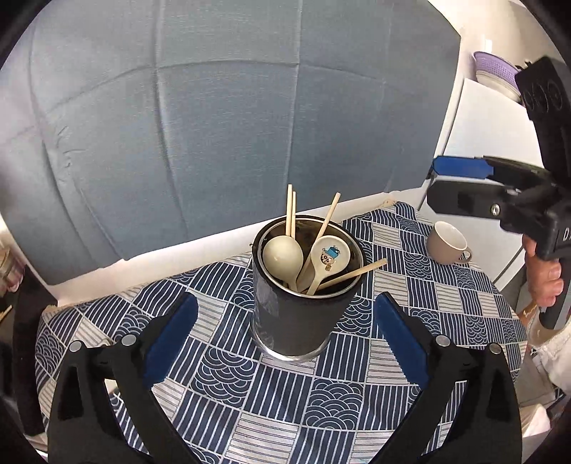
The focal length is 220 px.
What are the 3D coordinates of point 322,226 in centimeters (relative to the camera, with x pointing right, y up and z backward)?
(3.9, 0.6, -22.6)

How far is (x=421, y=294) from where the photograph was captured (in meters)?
0.35

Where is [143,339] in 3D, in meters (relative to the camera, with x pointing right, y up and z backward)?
(-0.054, -0.042, -0.065)

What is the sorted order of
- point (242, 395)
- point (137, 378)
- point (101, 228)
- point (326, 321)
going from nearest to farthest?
point (137, 378)
point (326, 321)
point (242, 395)
point (101, 228)

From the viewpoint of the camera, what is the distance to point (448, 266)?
16.29 inches

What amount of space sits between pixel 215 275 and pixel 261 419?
236 mm

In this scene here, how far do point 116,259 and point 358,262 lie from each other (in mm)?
406

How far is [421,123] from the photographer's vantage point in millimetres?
477

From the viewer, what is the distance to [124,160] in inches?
9.22

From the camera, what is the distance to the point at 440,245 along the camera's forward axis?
1.268 ft

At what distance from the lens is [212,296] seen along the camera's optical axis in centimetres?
32.2

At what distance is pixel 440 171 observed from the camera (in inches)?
6.24

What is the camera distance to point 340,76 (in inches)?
11.88

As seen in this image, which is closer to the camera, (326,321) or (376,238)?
(326,321)

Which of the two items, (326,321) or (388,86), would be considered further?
(388,86)

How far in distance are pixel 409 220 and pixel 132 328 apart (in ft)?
2.17

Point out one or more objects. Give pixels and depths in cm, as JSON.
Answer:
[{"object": "beige mug", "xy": [447, 245], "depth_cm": 37.0}, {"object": "blue patterned tablecloth", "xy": [271, 403], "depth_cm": 21.1}, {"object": "dark metal holder cup", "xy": [296, 317], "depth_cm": 18.2}]

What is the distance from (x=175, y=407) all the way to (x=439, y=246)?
21.70 inches
